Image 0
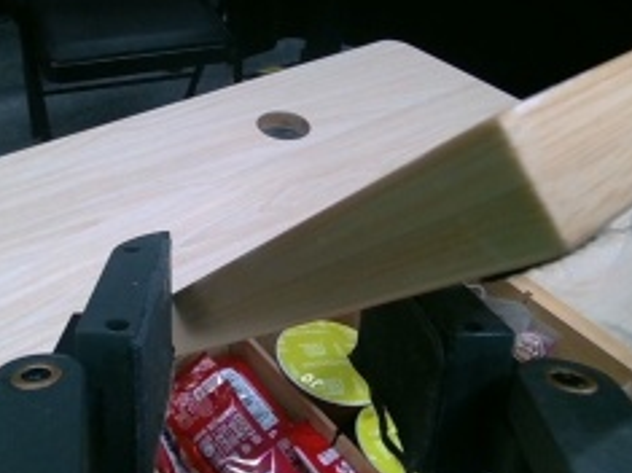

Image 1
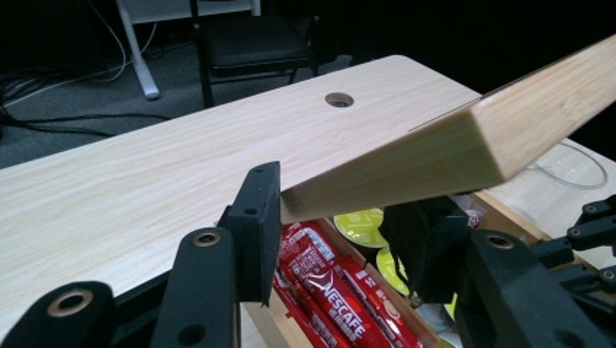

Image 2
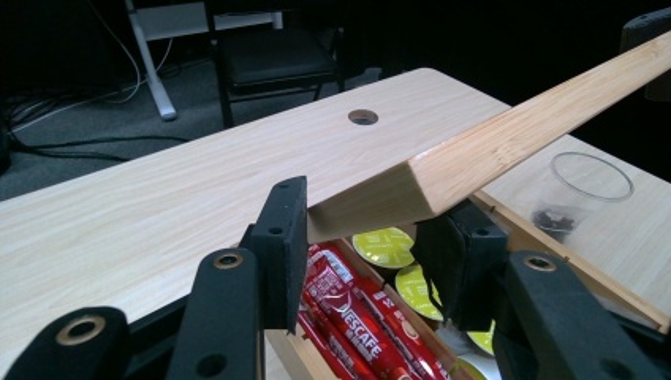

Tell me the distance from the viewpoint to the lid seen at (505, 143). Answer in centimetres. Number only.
7.9
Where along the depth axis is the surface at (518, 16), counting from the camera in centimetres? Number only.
106.9
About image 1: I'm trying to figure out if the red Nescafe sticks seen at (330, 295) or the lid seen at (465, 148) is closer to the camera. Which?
lid
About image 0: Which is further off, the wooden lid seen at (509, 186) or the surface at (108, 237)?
surface at (108, 237)
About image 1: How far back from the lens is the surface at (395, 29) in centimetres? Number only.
146.2
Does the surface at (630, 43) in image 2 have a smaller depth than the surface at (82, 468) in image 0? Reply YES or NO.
NO.
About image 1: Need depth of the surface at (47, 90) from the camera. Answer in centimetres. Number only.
162.4
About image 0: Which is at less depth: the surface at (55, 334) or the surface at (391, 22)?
surface at (55, 334)
